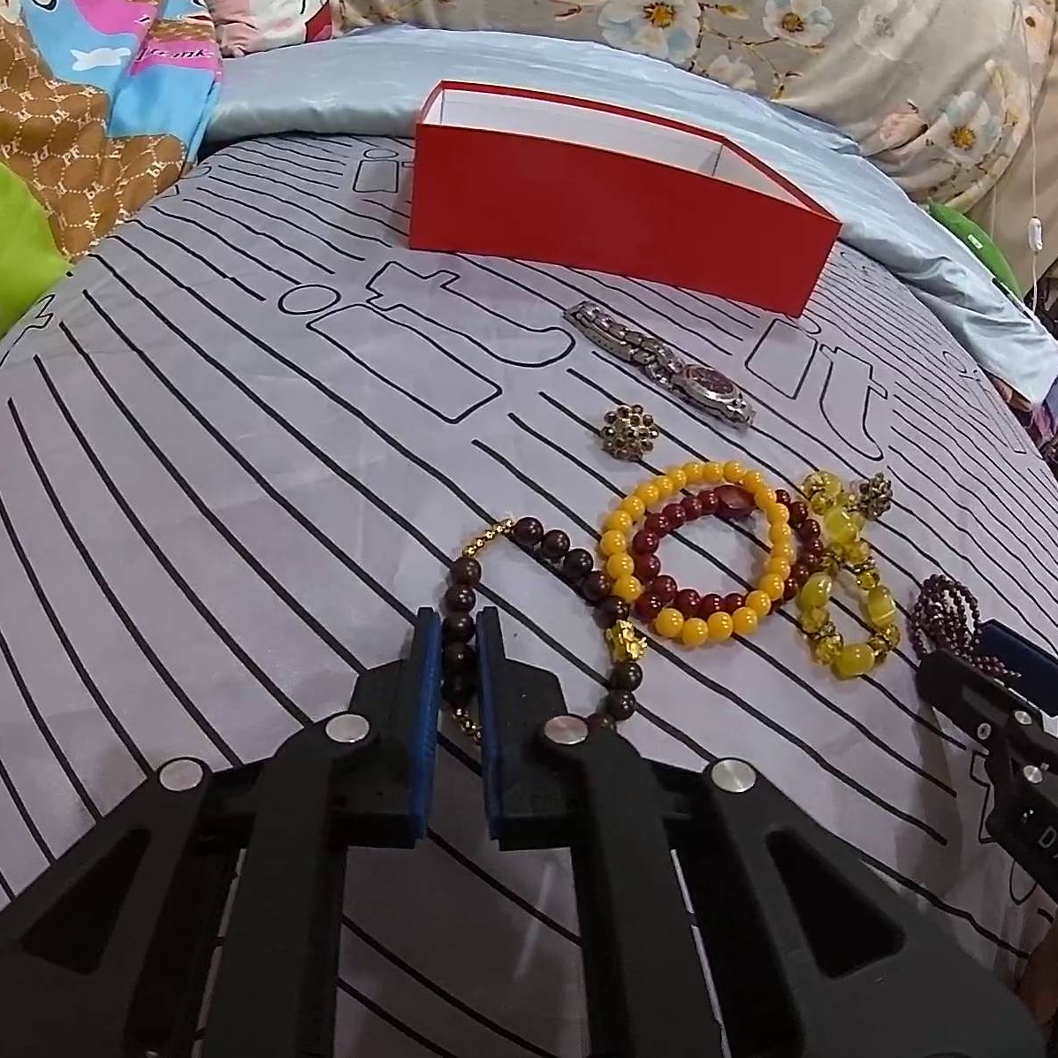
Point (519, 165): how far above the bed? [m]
0.049 meters
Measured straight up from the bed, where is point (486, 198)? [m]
0.030 meters
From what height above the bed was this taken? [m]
0.121 meters
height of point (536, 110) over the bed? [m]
0.046 meters
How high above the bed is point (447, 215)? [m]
0.019 meters
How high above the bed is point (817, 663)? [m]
0.000 meters
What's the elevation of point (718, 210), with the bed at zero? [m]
0.049 meters
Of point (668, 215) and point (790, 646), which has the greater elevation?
point (668, 215)
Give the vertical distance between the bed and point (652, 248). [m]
0.019 meters
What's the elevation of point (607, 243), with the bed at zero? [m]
0.017 meters
